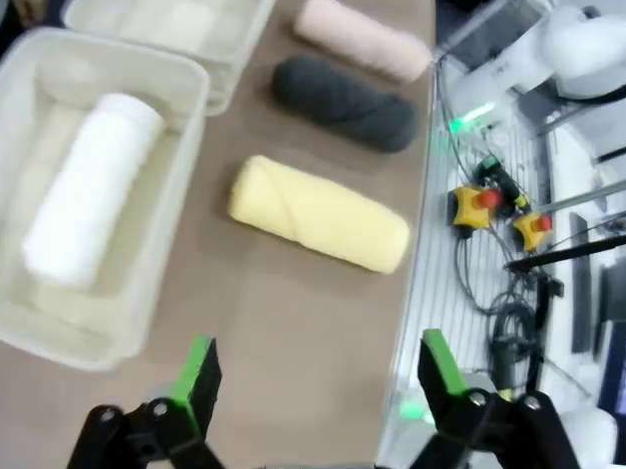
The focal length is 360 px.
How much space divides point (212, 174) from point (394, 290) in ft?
0.94

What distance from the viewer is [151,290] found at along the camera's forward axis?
1.101ft

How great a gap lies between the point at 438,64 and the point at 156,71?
77.5cm

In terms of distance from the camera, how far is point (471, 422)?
0.267 ft

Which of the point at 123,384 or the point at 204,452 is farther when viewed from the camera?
the point at 123,384

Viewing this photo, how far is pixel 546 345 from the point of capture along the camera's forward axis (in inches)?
29.71

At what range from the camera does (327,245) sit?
0.41m

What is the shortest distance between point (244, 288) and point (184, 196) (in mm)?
129

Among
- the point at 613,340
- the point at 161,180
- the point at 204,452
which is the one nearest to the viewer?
the point at 204,452

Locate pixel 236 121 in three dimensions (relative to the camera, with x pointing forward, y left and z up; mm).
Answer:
(450, 99, 147)

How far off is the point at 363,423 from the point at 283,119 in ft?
1.39

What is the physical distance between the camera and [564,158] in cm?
94.8

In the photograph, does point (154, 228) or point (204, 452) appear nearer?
point (204, 452)

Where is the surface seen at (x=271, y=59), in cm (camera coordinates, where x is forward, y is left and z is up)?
(48.8, 6.1, 25.9)

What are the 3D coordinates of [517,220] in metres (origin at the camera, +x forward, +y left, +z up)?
(0.800, -0.510, 0.037)

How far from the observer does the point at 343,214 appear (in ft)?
1.32

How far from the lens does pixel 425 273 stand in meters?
0.70

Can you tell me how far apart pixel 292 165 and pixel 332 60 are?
0.20 m

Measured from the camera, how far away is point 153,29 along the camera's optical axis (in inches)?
16.75

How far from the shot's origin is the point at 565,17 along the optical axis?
48.6cm

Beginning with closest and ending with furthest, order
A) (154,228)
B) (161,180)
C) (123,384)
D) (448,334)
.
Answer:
(154,228)
(123,384)
(161,180)
(448,334)

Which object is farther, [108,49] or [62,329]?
[62,329]

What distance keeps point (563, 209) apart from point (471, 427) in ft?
3.52
